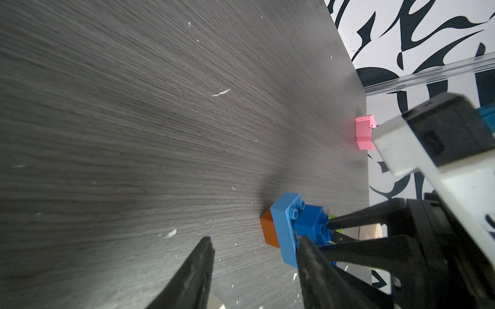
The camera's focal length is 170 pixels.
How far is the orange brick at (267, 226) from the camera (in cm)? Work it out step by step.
Physical size: about 3.4 cm
Edge pixels: (264, 213), (273, 245)
Size in the image = sqrt((273 - 264)^2 + (245 - 213)^2) = 33 px
Distance = focal length * physical size / size in the image = 170 * 3.4 / 33 = 17.5 cm
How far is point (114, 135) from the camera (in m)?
0.102
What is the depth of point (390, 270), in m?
0.110
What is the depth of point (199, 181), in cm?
14.0
